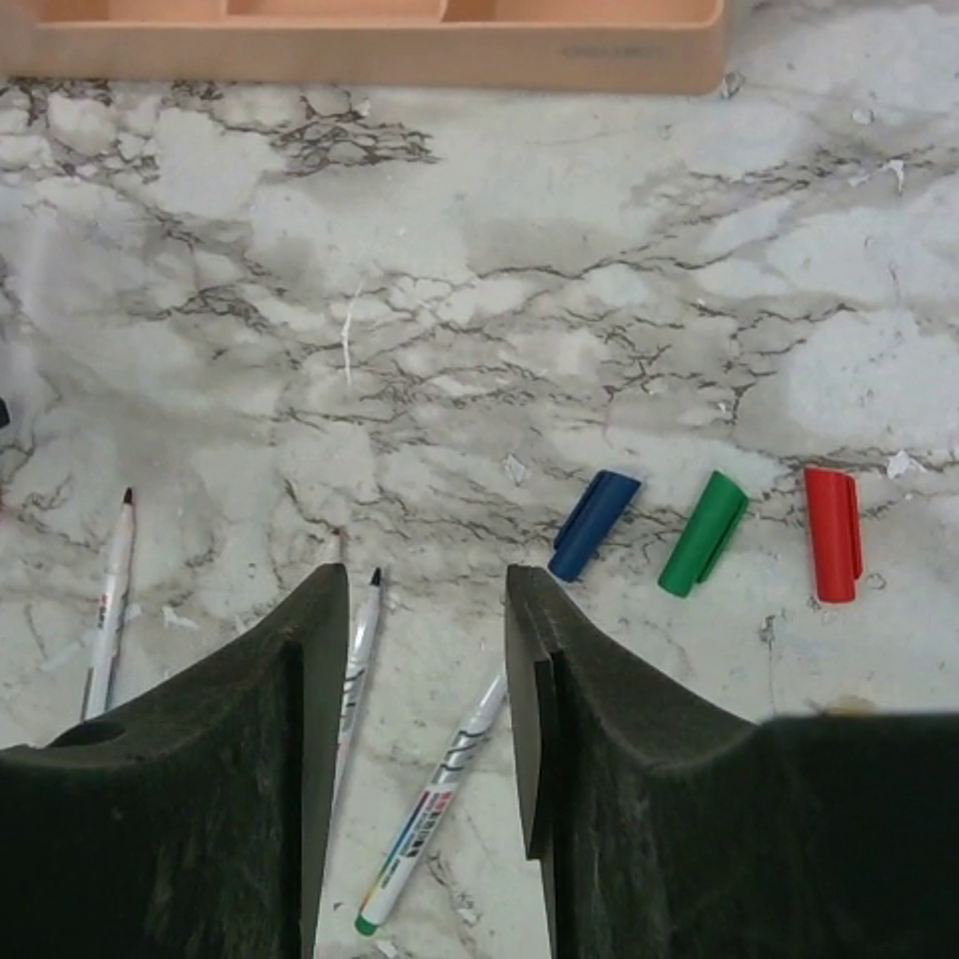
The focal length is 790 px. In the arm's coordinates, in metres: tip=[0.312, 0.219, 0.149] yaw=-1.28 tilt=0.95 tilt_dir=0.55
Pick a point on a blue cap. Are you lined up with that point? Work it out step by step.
Blue cap: at (612, 490)
Going straight down, the gripper lands at: (557, 546)
Offset right in the picture ≈ 0.019 m
Offset up in the picture ≈ 0.018 m
Picture right, in the arm's axes = (cos(yaw), sin(yaw)) = (cos(-1.28), sin(-1.28)) = (0.287, -0.958)
Picture up, in the arm's axes = (-sin(yaw), cos(yaw)) = (0.958, 0.287)
Move = offset right · picture right + offset up · picture up = 0.019 · (0.287, -0.958) + 0.018 · (0.958, 0.287) = (0.023, -0.013) m
Target = tip + move = (0.312, 0.219) + (0.023, -0.013) = (0.335, 0.206) m
Length of the move = √(0.023² + (-0.013)²) = 0.026 m
Lined up (within 0.02 m)? 0.026 ≥ 0.02, so no
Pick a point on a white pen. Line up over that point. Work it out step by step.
White pen: at (434, 800)
Going straight down, the gripper lands at: (557, 546)
Offset right in the picture ≈ -0.046 m
Offset up in the picture ≈ -0.093 m
Picture right, in the arm's axes = (cos(yaw), sin(yaw)) = (cos(-1.28), sin(-1.28)) = (0.287, -0.958)
Picture up, in the arm's axes = (-sin(yaw), cos(yaw)) = (0.958, 0.287)
Move = offset right · picture right + offset up · picture up = -0.046 · (0.287, -0.958) + (-0.093) · (0.958, 0.287) = (-0.102, 0.017) m
Target = tip + move = (0.312, 0.219) + (-0.102, 0.017) = (0.210, 0.236) m
Length of the move = √((-0.102)² + 0.017²) = 0.103 m
Lined up already (within 0.02 m)? 0.103 ≥ 0.02, so no
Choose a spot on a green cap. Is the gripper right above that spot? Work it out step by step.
Green cap: at (724, 504)
Going straight down, the gripper lands at: (557, 546)
Offset right in the picture ≈ 0.054 m
Offset up in the picture ≈ 0.014 m
Picture right, in the arm's axes = (cos(yaw), sin(yaw)) = (cos(-1.28), sin(-1.28)) = (0.287, -0.958)
Picture up, in the arm's axes = (-sin(yaw), cos(yaw)) = (0.958, 0.287)
Move = offset right · picture right + offset up · picture up = 0.054 · (0.287, -0.958) + 0.014 · (0.958, 0.287) = (0.029, -0.048) m
Target = tip + move = (0.312, 0.219) + (0.029, -0.048) = (0.341, 0.171) m
Length of the move = √(0.029² + (-0.048)²) = 0.056 m
Lined up (within 0.02 m)? 0.056 ≥ 0.02, so no
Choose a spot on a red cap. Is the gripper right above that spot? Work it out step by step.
Red cap: at (830, 490)
Going straight down, the gripper lands at: (557, 546)
Offset right in the picture ≈ 0.085 m
Offset up in the picture ≈ 0.017 m
Picture right, in the arm's axes = (cos(yaw), sin(yaw)) = (cos(-1.28), sin(-1.28)) = (0.287, -0.958)
Picture up, in the arm's axes = (-sin(yaw), cos(yaw)) = (0.958, 0.287)
Move = offset right · picture right + offset up · picture up = 0.085 · (0.287, -0.958) + 0.017 · (0.958, 0.287) = (0.041, -0.077) m
Target = tip + move = (0.312, 0.219) + (0.041, -0.077) = (0.353, 0.142) m
Length of the move = √(0.041² + (-0.077)²) = 0.087 m
Lined up (within 0.02 m)? 0.087 ≥ 0.02, so no
